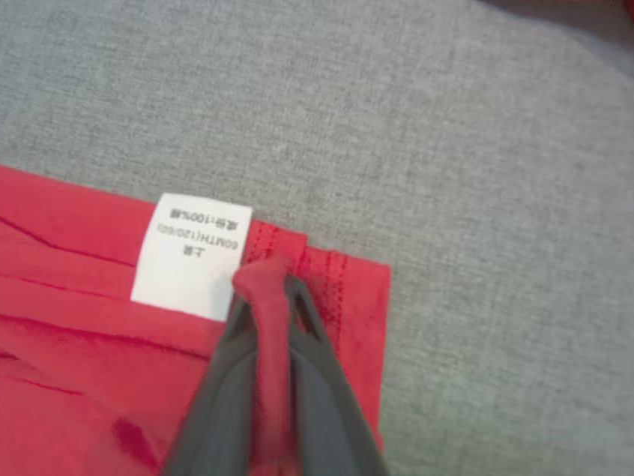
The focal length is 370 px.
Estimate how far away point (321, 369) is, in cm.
7.1
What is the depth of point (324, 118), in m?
0.11
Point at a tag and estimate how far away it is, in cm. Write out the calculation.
Pixel: (194, 254)
Edge pixels: (178, 310), (204, 198)
Size in the image = sqrt((204 - 178)^2 + (310 - 198)^2) = 115 px
Actual size ≈ 3.2 cm
Depth = focal length * actual size / size in the image = 370 * 3.2 / 115 = 10.3 cm
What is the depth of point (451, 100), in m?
0.11
